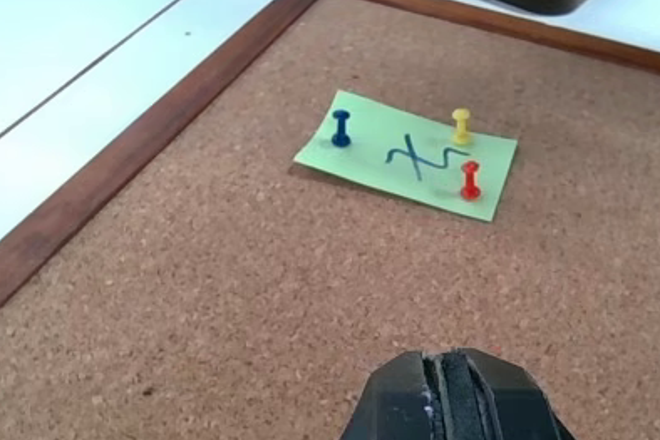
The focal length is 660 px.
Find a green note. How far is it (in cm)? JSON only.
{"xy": [401, 153], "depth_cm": 25.4}
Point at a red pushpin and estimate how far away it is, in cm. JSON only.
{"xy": [471, 193], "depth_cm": 23.9}
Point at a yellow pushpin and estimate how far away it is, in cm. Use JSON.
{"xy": [459, 114], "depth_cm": 25.9}
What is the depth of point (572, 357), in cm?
19.7
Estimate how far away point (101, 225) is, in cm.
22.0
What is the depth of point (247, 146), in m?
0.253
